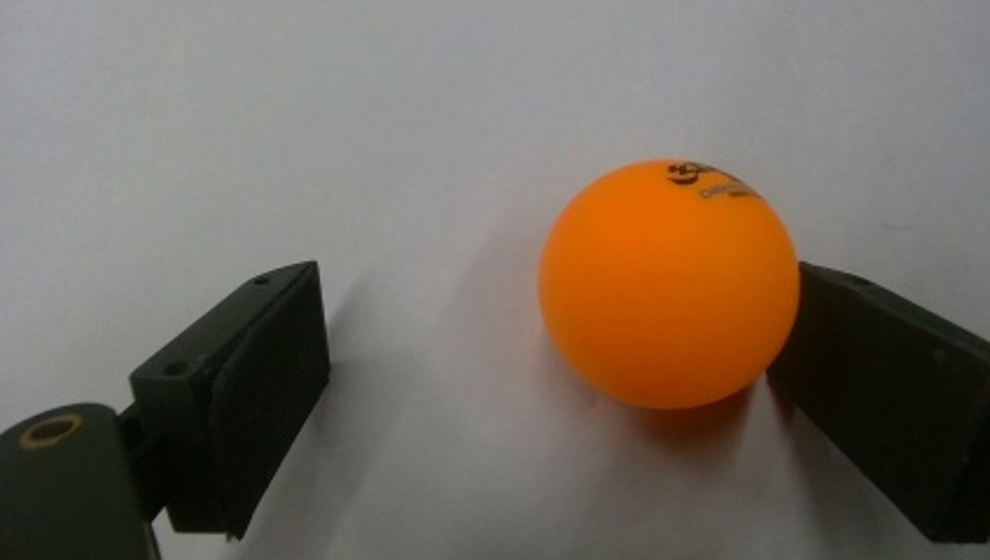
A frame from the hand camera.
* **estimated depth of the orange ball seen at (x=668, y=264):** 69 millimetres.
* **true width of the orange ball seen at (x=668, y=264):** 37 millimetres.
